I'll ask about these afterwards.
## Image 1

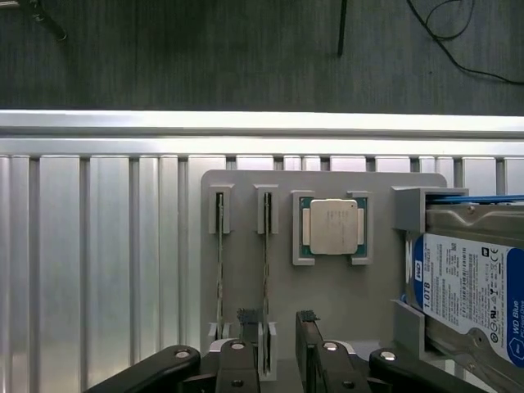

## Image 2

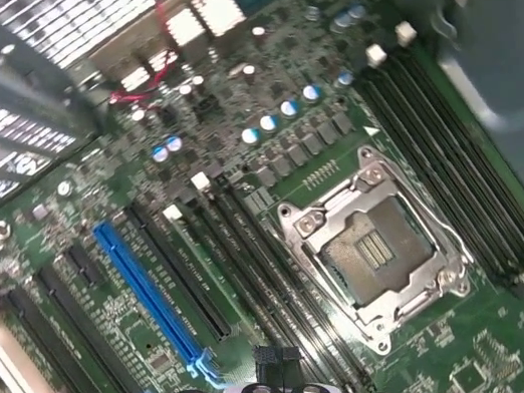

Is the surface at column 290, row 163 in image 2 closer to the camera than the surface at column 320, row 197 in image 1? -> yes
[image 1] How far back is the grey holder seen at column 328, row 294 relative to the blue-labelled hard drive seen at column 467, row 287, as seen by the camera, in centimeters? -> roughly 7.2cm
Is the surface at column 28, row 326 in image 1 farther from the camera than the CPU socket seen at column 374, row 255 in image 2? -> yes
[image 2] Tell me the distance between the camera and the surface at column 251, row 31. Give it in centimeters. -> roughly 22.6cm
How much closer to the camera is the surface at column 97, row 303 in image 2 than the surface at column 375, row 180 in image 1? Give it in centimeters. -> 5.3cm
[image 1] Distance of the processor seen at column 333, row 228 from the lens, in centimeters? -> roughly 25.2cm
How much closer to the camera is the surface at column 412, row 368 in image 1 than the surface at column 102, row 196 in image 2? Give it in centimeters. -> 12.8cm
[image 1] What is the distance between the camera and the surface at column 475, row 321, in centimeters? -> roughly 18.5cm
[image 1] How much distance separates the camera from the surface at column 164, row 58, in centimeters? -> roughly 109.9cm
